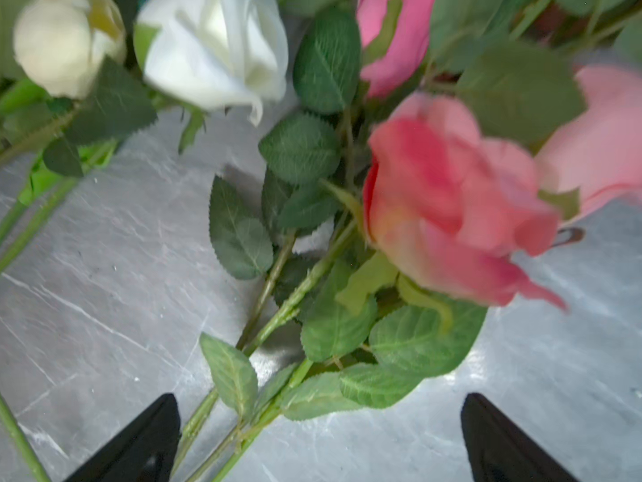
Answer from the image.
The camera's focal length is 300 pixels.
As far as I can tell, pixel x=564, y=348 is 0.158 metres from the camera.
The segment joining pixel x=290, y=163 and pixel x=115, y=160 has a length of 0.118 metres.
Between pixel x=609, y=150 and pixel x=304, y=335, the lens is nearest to pixel x=609, y=150.
Of pixel x=115, y=160 and pixel x=290, y=163, the one with the larger depth is pixel x=115, y=160.
Measured from the camera, pixel x=186, y=200 is 0.178 metres away.
